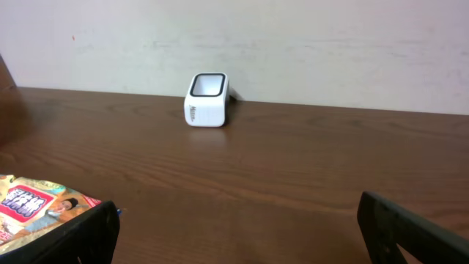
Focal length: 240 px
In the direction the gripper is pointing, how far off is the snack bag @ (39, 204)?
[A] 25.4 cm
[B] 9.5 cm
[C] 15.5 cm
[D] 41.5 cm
[C] 15.5 cm
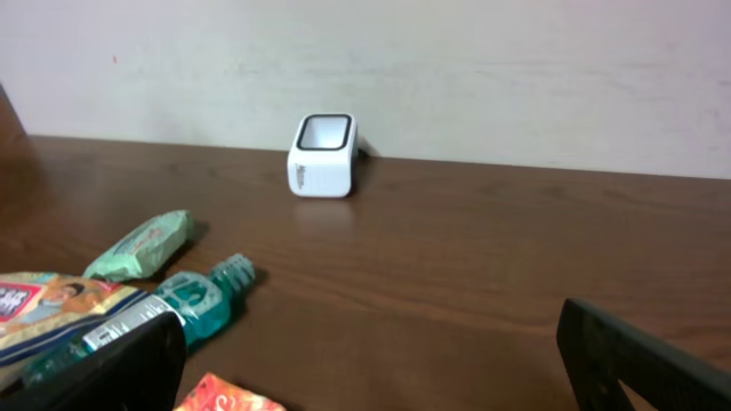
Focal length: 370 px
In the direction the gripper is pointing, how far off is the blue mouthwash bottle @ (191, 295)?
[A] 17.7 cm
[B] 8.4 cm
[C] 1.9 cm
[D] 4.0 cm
[A] 17.7 cm
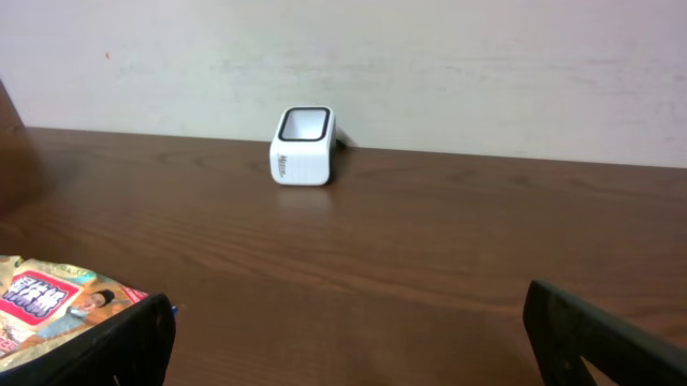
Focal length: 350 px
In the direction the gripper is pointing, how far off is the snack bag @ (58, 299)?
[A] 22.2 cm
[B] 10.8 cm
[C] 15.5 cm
[C] 15.5 cm
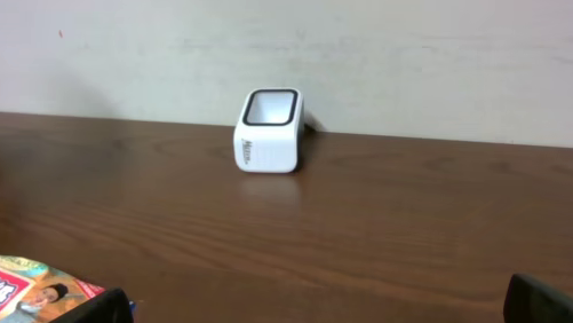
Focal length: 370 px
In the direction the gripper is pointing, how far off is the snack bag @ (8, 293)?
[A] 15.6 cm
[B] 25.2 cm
[A] 15.6 cm
